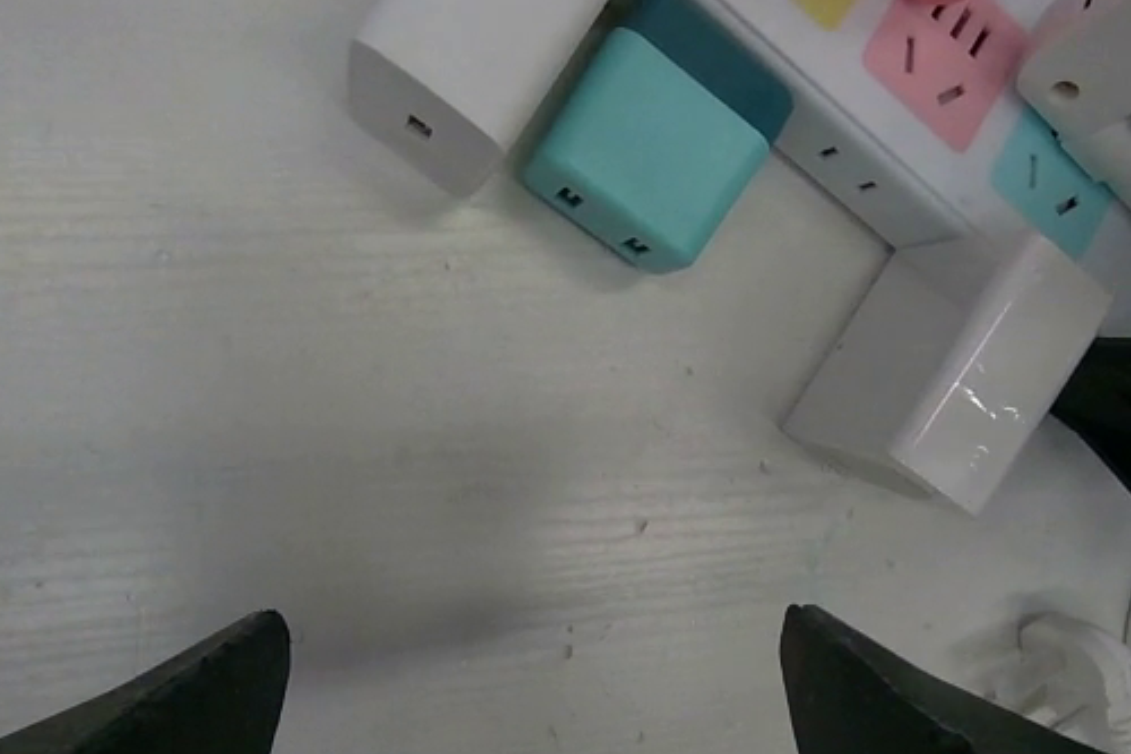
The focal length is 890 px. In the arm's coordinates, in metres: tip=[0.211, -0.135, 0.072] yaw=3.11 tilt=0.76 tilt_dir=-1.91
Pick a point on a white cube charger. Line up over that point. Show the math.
White cube charger: pixel (955, 358)
Spot straight below the gripper: (472, 543)
Offset right in the image ≈ 0.092 m
Offset up in the image ≈ 0.044 m
Image right, in the arm's axes = (cos(yaw), sin(yaw)) = (cos(3.11), sin(3.11)) = (-1.000, 0.032)
Image up, in the arm's axes = (-sin(yaw), cos(yaw)) = (-0.032, -1.000)
Move = offset right · image right + offset up · image up = 0.092 · (-1.000, 0.032) + 0.044 · (-0.032, -1.000) = (-0.093, -0.041) m
New position = tip + move = (0.211, -0.135) + (-0.093, -0.041) = (0.118, -0.176) m
Distance to move = √((-0.093)² + (-0.041)²) = 0.102 m
Lined up before moving (within 0.02 m)? 0.102 ≥ 0.02, so no
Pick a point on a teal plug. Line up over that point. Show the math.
Teal plug: pixel (643, 159)
Spot straight below the gripper: (472, 543)
Offset right in the image ≈ 0.031 m
Offset up in the image ≈ 0.084 m
Image right, in the arm's axes = (cos(yaw), sin(yaw)) = (cos(3.11), sin(3.11)) = (-1.000, 0.032)
Image up, in the arm's axes = (-sin(yaw), cos(yaw)) = (-0.032, -1.000)
Move = offset right · image right + offset up · image up = 0.031 · (-1.000, 0.032) + 0.084 · (-0.032, -1.000) = (-0.034, -0.083) m
New position = tip + move = (0.211, -0.135) + (-0.034, -0.083) = (0.177, -0.218) m
Distance to move = √((-0.034)² + (-0.083)²) = 0.090 m
Lined up before moving (within 0.02 m)? 0.090 ≥ 0.02, so no
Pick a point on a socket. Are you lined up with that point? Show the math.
Socket: pixel (944, 60)
Spot straight below the gripper: (472, 543)
Offset right in the image ≈ 0.102 m
Offset up in the image ≈ 0.109 m
Image right, in the arm's axes = (cos(yaw), sin(yaw)) = (cos(3.11), sin(3.11)) = (-1.000, 0.032)
Image up, in the arm's axes = (-sin(yaw), cos(yaw)) = (-0.032, -1.000)
Move = offset right · image right + offset up · image up = 0.102 · (-1.000, 0.032) + 0.109 · (-0.032, -1.000) = (-0.105, -0.106) m
New position = tip + move = (0.211, -0.135) + (-0.105, -0.106) = (0.106, -0.241) m
Distance to move = √((-0.105)² + (-0.106)²) = 0.149 m
Lined up (within 0.02 m)? 0.149 ≥ 0.02, so no
